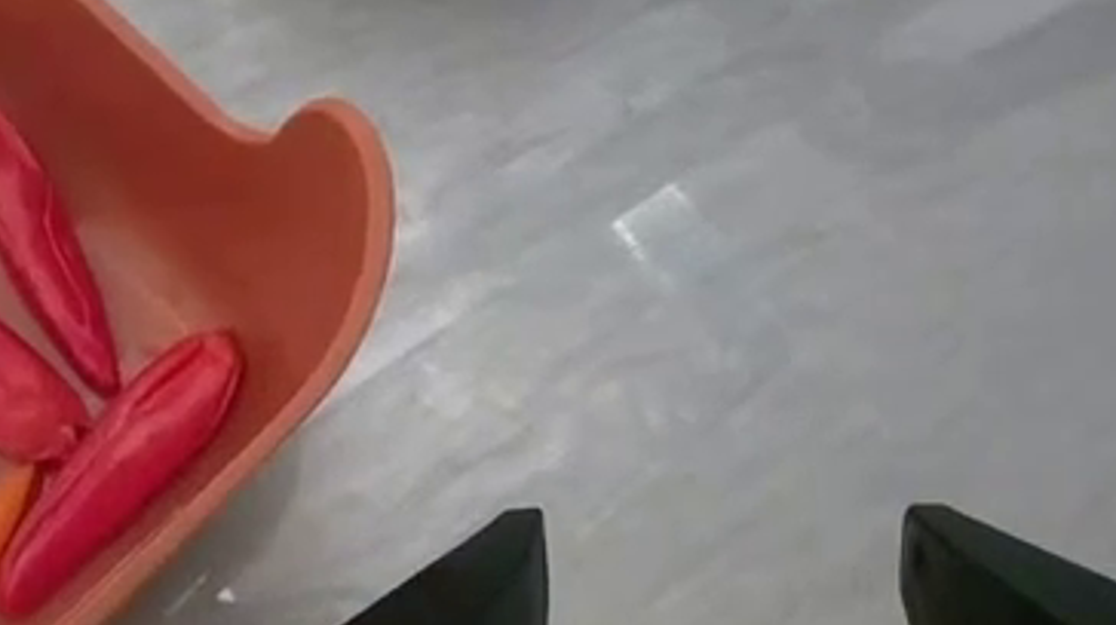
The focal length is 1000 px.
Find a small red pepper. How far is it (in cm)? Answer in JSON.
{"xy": [160, 424], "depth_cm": 17.0}
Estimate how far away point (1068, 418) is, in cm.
27.1
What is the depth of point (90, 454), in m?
0.167
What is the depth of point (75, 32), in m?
0.155
